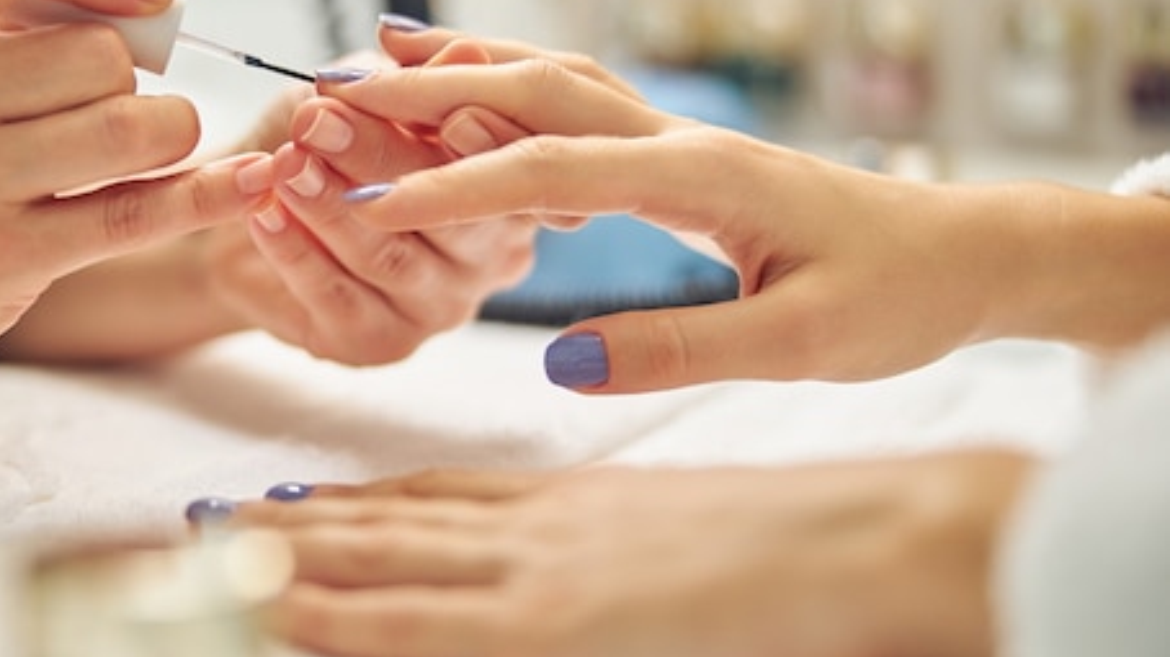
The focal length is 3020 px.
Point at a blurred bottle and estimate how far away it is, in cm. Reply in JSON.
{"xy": [887, 60], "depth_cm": 120.2}
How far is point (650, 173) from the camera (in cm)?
62.1
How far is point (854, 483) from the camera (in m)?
0.504
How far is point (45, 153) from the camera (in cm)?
61.0
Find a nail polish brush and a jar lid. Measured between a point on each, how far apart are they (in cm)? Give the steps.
Nail polish brush: pixel (148, 34), depth ≈ 62.6 cm
Jar lid: pixel (153, 635), depth ≈ 43.3 cm
Gap across the image ≈ 10.6 cm
Depth gap = 62.6 - 43.3 = 19.3 cm
Total distance = sqrt(gap across the image^2 + depth gap^2) = sqrt(10.6^2 + 19.3^2) = 22.0 cm
